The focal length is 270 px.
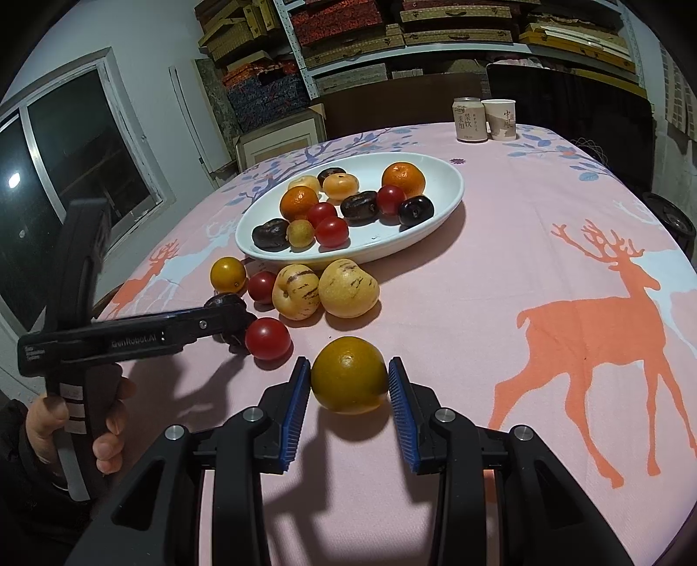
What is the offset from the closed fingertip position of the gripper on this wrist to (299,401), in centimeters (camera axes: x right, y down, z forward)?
(-2.0, 0.2, -3.7)

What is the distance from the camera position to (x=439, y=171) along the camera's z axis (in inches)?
10.98

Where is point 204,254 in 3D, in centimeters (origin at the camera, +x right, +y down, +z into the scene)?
(-21.2, -6.1, 34.5)

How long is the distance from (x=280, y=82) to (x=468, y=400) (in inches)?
68.69

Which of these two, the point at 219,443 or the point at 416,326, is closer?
the point at 219,443

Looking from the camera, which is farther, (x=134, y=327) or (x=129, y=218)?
(x=129, y=218)

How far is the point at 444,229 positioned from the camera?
236mm

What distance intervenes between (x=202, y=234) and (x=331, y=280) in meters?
0.345

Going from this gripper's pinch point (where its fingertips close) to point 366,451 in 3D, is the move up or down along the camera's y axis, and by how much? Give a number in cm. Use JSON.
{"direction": "down", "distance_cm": 4.3}

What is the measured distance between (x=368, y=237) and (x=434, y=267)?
0.071 metres

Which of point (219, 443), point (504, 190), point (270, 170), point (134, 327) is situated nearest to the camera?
point (219, 443)

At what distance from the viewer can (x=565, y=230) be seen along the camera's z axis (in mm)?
187

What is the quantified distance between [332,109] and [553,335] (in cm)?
145.7

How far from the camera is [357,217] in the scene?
0.845 ft

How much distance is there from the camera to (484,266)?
0.189m

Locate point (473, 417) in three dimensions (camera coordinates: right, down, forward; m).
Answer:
(0.063, 0.062, 0.118)

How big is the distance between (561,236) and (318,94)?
4.843ft

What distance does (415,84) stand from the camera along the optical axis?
0.957 meters

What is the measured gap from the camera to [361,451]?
0.122 metres

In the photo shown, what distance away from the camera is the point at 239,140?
1383mm

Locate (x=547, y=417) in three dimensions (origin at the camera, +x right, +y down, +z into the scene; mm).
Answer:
(102, 63, 101)

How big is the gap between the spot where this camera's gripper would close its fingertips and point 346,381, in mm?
22

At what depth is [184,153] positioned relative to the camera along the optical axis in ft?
3.830

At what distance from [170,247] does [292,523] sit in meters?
0.467

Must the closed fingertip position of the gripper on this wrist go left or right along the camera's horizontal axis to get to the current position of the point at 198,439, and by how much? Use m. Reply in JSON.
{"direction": "left", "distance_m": 0.051}

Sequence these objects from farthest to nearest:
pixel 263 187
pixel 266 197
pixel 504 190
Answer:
pixel 263 187, pixel 266 197, pixel 504 190
